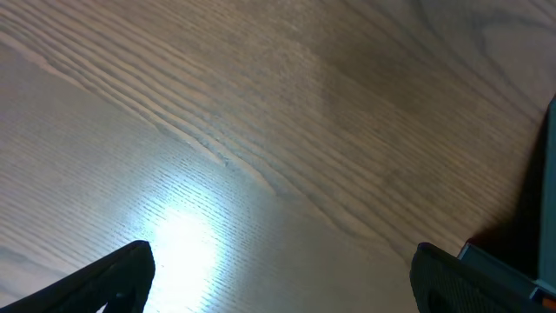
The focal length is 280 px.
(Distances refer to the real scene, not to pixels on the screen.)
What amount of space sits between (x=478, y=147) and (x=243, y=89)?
9.93 inches

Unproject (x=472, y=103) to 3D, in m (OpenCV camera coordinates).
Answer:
(0.199, -0.055, 0.289)

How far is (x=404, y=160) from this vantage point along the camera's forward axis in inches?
11.60

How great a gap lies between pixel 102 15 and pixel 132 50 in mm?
45

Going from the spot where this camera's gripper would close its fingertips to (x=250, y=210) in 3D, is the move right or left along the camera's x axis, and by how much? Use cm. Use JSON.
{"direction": "left", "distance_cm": 3.0}

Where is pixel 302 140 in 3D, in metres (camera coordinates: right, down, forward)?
(0.023, -0.017, 0.291)

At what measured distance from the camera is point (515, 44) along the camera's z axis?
0.28 meters

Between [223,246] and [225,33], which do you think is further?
[223,246]

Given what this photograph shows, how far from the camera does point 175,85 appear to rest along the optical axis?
28.3cm

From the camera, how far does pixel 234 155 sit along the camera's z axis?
292 millimetres

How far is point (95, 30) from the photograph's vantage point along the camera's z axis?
27.7 centimetres

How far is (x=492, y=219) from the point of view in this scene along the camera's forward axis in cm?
30.2

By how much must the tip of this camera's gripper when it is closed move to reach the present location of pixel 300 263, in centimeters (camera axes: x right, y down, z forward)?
(2.3, 8.2, 20.9)

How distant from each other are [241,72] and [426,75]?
0.19 meters

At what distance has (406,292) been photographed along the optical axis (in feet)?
1.02

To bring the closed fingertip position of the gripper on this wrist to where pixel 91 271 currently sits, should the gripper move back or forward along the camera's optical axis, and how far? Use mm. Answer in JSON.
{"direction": "back", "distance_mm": 26}

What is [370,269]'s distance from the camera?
306 mm

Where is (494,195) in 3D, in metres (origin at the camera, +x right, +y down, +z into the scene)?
(0.230, 0.041, 0.300)

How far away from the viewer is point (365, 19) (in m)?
0.28

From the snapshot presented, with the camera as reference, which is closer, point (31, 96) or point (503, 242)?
point (31, 96)

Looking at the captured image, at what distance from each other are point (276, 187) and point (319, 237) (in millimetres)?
71

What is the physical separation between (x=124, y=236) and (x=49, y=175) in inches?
3.93

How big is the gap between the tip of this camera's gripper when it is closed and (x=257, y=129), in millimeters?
205

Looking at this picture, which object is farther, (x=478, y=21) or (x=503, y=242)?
(x=503, y=242)

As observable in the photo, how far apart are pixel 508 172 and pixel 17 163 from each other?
516 millimetres
